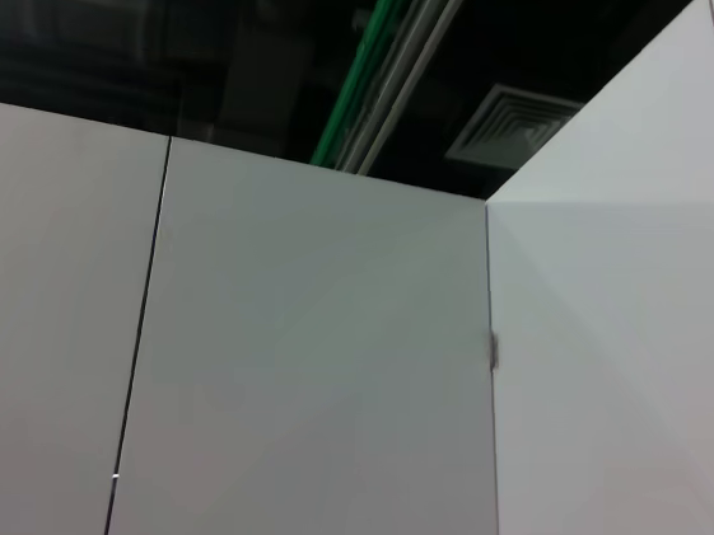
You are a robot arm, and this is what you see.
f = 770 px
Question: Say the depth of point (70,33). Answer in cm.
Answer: 312.6 centimetres

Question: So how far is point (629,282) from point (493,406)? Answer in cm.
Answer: 24.6 centimetres

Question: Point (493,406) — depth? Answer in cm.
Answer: 87.0 centimetres

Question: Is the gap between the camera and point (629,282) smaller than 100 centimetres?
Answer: Yep

